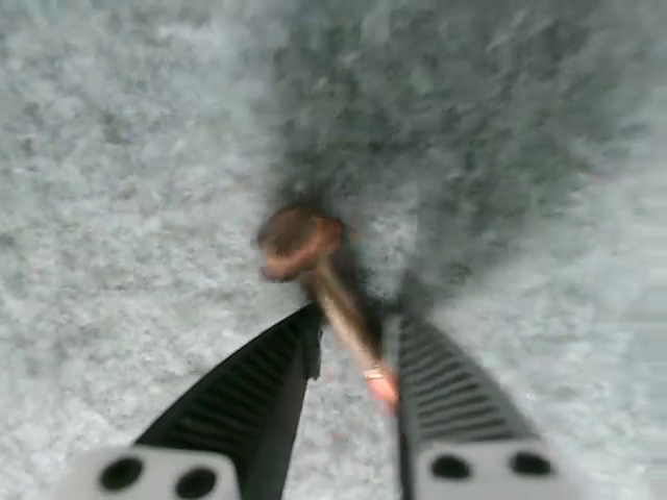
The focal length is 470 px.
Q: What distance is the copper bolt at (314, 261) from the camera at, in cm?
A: 11.1 centimetres
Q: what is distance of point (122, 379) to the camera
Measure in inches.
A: 5.2 inches
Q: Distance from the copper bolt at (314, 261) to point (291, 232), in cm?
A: 0.9 centimetres
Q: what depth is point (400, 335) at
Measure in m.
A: 0.115 metres
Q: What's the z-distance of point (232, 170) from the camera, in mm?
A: 107 millimetres
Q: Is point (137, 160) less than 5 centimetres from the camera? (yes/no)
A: No
